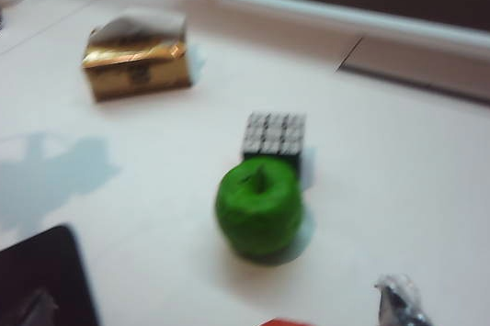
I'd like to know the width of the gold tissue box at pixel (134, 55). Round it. about 13 cm
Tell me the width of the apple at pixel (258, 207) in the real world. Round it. about 7 cm
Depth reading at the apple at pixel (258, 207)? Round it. about 34 cm
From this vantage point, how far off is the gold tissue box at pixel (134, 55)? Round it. about 55 cm
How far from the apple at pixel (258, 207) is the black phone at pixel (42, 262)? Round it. about 21 cm
